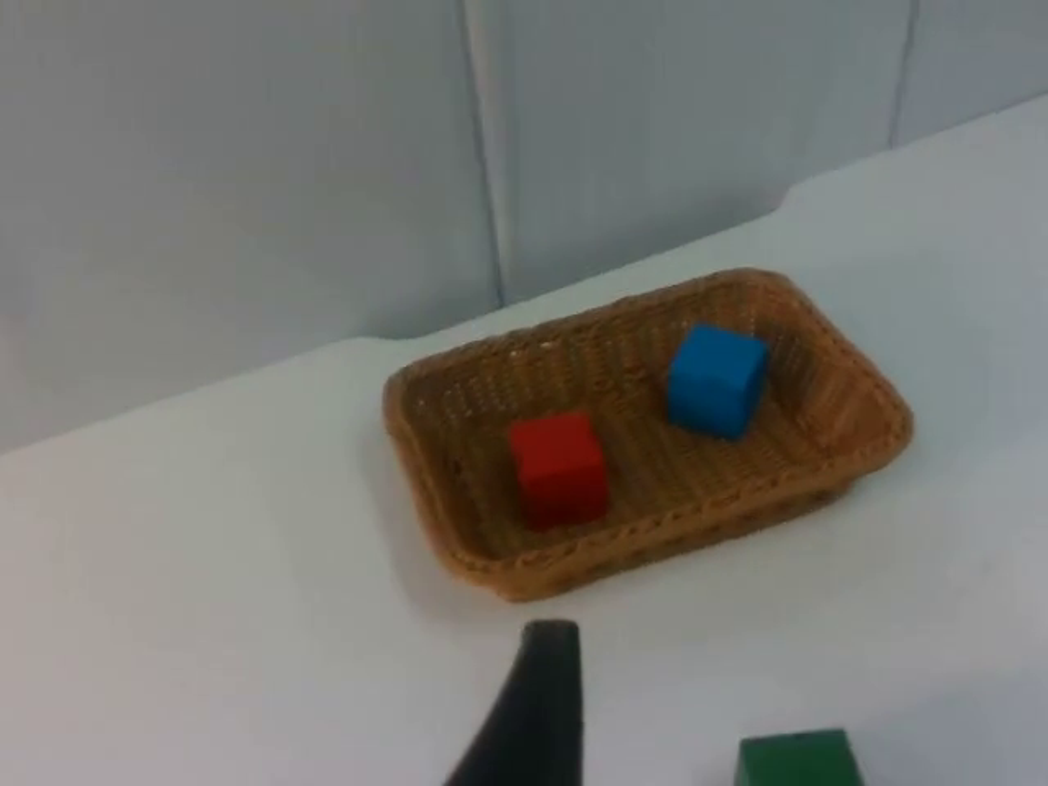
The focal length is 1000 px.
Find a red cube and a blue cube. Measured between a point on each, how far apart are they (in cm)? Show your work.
Red cube: pixel (562, 475), depth: about 58.2 cm
Blue cube: pixel (718, 369), depth: about 63.4 cm
Gap in the image plane: about 11.9 cm
Depth gap = 63.4 - 58.2 = 5.2 cm
Straight-line distance = sqrt(gap in the image plane^2 + depth gap^2) = sqrt(11.9^2 + 5.2^2) = 13.0 cm
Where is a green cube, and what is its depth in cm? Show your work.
Pixel: (813, 757)
Edge pixels: (739, 758), (853, 758)
Size in the image = 853 - 739 = 114 px
True size: about 5.1 cm
Depth = focal length * true size / size in the image = 1000 * 5.1 / 114 = 44.7 cm
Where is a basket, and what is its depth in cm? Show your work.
Pixel: (831, 421)
Edge pixels: (414, 499), (864, 358)
Size in the image = sqrt((864 - 414)^2 + (499 - 358)^2) = 472 px
True size: about 29.2 cm
Depth = focal length * true size / size in the image = 1000 * 29.2 / 472 = 61.9 cm
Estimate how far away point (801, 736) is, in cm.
46.8
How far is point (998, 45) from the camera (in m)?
0.92
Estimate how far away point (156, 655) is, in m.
0.58
